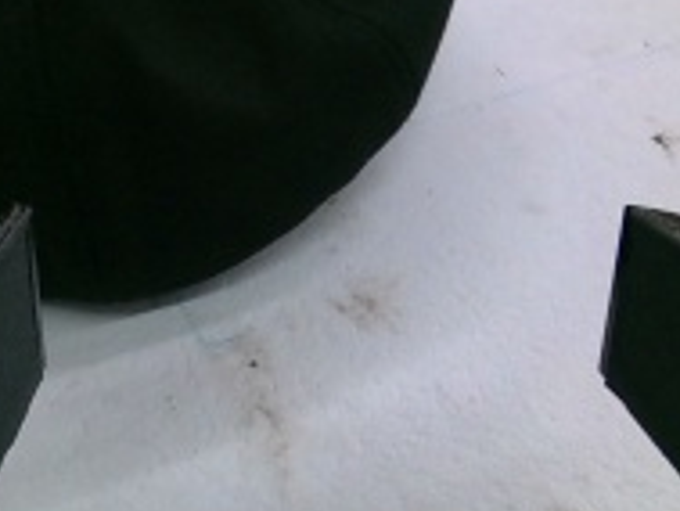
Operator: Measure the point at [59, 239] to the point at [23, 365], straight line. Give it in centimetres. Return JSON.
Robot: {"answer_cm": 9.0}
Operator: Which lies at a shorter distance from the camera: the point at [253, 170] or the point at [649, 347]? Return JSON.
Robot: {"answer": "point at [649, 347]"}
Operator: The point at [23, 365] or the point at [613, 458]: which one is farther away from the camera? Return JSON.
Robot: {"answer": "point at [613, 458]"}
